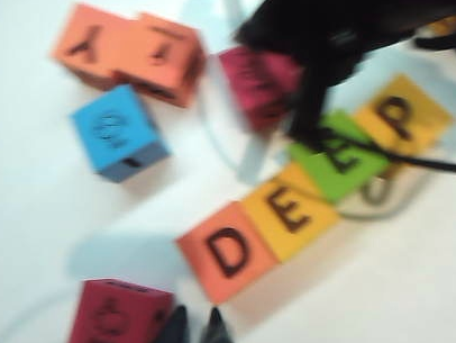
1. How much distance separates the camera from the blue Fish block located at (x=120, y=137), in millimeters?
Its depth is about 367 millimeters.
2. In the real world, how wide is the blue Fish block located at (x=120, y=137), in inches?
Close to 2.0 inches.
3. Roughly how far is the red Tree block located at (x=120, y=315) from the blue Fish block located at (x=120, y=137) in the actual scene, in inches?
Approximately 4.7 inches.
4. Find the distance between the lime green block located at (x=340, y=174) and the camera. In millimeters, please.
Its depth is about 343 millimeters.
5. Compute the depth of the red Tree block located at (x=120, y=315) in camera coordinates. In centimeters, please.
Looks like 33.4 centimeters.
